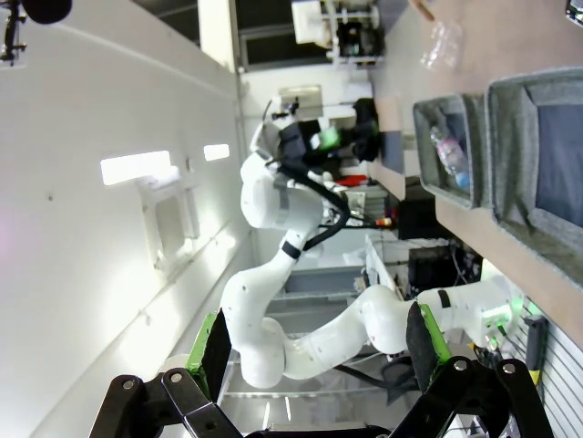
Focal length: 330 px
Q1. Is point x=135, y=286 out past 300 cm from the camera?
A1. no

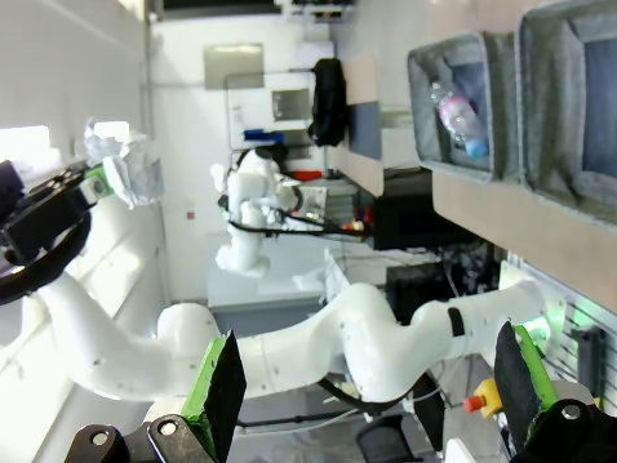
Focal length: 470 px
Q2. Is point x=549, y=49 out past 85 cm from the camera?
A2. no

